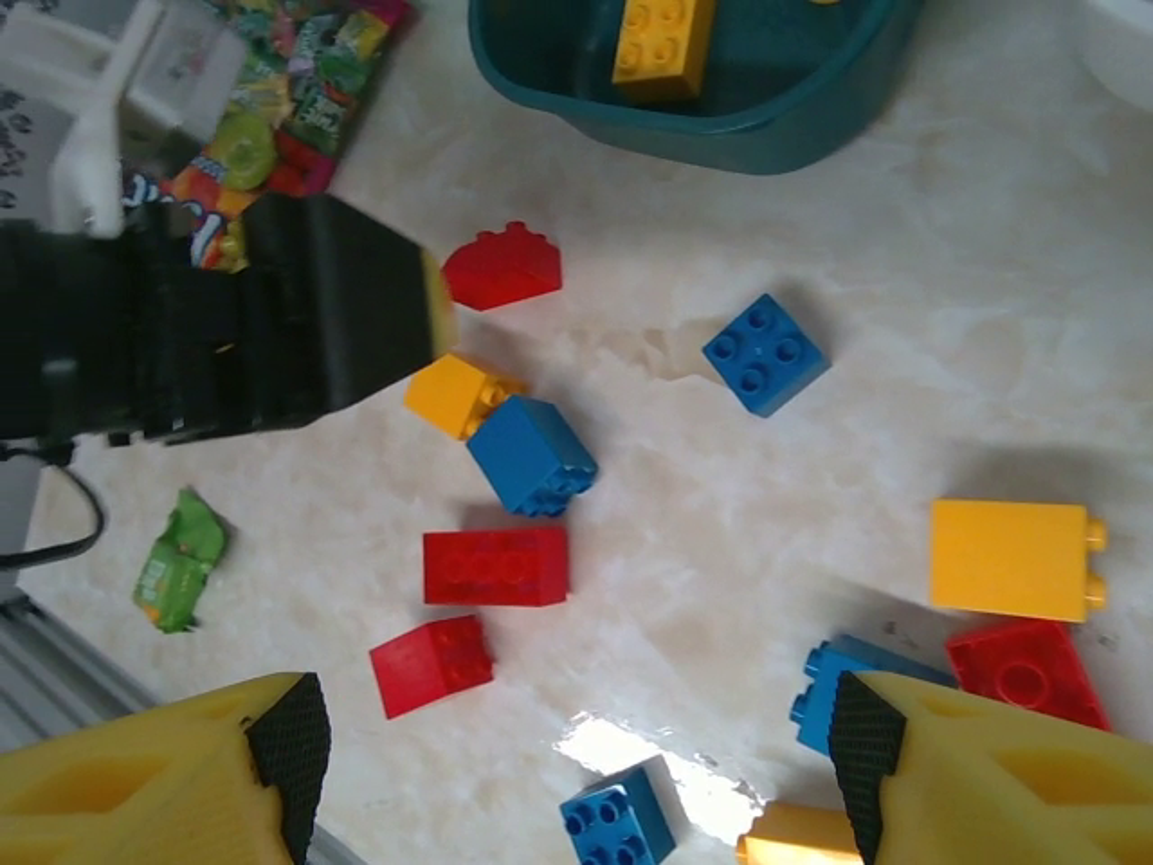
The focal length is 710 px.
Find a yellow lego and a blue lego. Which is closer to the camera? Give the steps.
Yellow lego: pixel (1006, 557), depth ≈ 19.8 cm
Blue lego: pixel (762, 355), depth ≈ 25.1 cm
Depths: 19.8 < 25.1
Closer: yellow lego
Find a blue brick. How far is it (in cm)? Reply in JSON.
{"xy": [842, 656], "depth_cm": 21.8}
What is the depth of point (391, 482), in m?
0.362
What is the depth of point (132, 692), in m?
0.481
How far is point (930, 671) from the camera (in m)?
0.230
